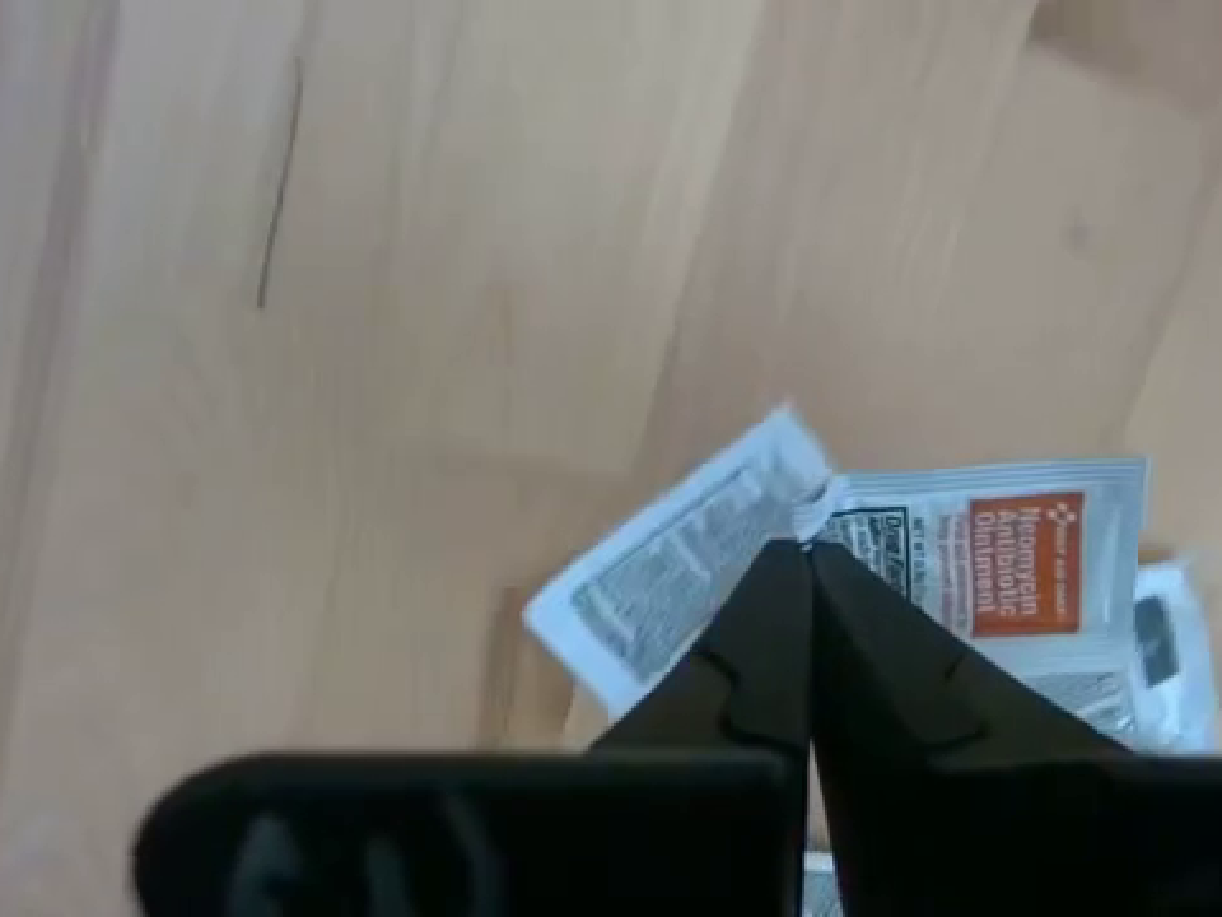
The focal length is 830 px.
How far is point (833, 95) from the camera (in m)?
0.143
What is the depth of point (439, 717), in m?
0.152
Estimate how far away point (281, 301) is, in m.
0.134
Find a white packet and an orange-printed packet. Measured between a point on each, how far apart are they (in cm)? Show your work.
White packet: pixel (619, 612), depth ≈ 15.2 cm
Orange-printed packet: pixel (999, 543), depth ≈ 16.4 cm
Difference in the image plane ≈ 7.4 cm
Depth difference = 16.4 - 15.2 = 1.2 cm
Distance = √(difference in the image plane² + depth difference²) = √(7.4² + 1.2²) = 7.5 cm
